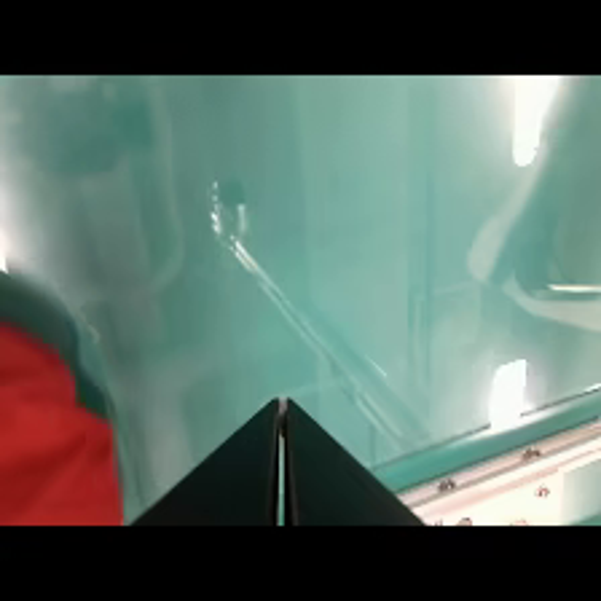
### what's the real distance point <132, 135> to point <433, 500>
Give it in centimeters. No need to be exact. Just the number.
33

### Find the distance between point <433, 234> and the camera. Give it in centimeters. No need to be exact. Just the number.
36

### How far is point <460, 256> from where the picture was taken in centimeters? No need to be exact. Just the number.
37

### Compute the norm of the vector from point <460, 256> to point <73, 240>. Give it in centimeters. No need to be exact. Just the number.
21

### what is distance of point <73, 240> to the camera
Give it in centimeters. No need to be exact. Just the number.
29

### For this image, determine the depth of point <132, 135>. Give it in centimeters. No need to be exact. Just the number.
28

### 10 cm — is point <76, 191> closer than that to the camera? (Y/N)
N

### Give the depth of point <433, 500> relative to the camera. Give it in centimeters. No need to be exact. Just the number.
46

